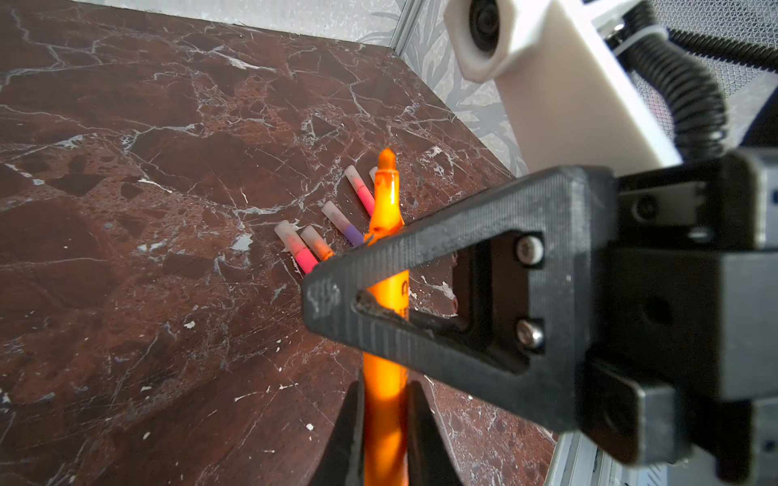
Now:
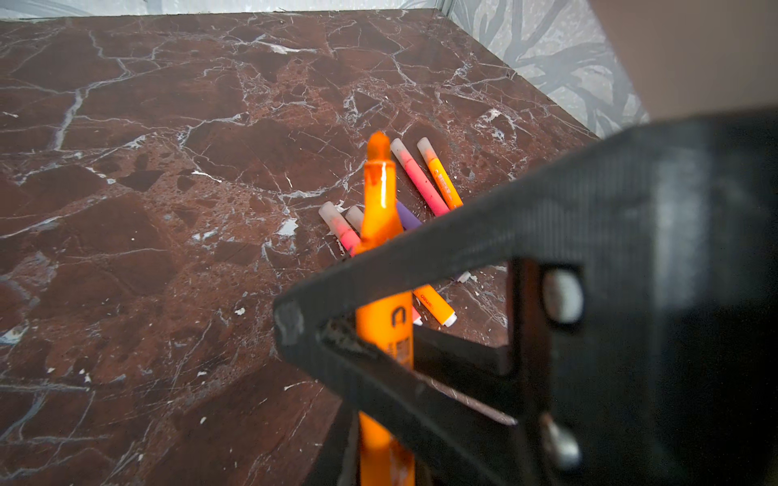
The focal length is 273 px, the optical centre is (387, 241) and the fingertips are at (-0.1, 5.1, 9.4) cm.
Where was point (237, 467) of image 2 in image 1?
[183, 479]
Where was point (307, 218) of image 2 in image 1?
[262, 234]
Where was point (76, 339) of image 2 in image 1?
out of view
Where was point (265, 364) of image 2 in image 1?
[215, 376]
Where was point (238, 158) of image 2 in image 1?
[191, 169]
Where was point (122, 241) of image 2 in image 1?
[52, 249]
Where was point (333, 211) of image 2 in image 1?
[289, 229]
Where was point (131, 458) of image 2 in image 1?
[61, 480]
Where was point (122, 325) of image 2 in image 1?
[51, 340]
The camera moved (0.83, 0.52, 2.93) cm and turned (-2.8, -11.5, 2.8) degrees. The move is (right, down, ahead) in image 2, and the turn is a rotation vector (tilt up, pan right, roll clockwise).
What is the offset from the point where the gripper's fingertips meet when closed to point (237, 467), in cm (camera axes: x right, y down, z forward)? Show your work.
Match in image 1: (183, 479)
Lens distortion: small
Corrected for the turn = (183, 479) rotated by (2.8, 11.5, -2.8) degrees = (273, 440)
Shift in x = 273 - 237 = 36 px
Pixels from centre = 273 - 387 = -114 px
Depth = (focal length * move right - pixels from centre * move ahead) / shift = (273 * 0.83 - (-114) * 2.93) / 36 = (226.59 - (-334.02)) / 36 = 560.61 / 36 = 15.6 cm
Right of the camera ~ -8.6 cm
Down from the camera ~ 12.1 cm
Offset = (right, down, depth) - fingertips = (-8.6, 12.1, 15.6) - (-0.1, 5.1, 9.4) = (-8.5, 7.0, 6.2) cm
Between the fingers? no
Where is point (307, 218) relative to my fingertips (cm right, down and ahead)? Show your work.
Match in image 1: (262, 234)
Lens distortion: small
Corrected for the turn = (262, 234) rotated by (2.8, 11.5, -2.8) degrees = (323, 226)
Shift in x = 323 - 307 = 16 px
Pixels from centre = 323 - 387 = -64 px
Depth = (focal length * move right - pixels from centre * move ahead) / shift = (273 * 0.83 - (-64) * 2.93) / 16 = (226.59 - (-187.52)) / 16 = 414.11 / 16 = 25.9 cm
Right of the camera = (x - centre x) * depth / focal length = (307 - 387) * 25.9 / 273 = -7.6 cm
Down from the camera = (y - centre y) * depth / focal length = (218 - 241) * 25.9 / 273 = -2.2 cm
Offset = (right, down, depth) - fingertips = (-7.6, -2.2, 25.9) - (-0.1, 5.1, 9.4) = (-7.5, -7.3, 16.5) cm
Between the fingers? no
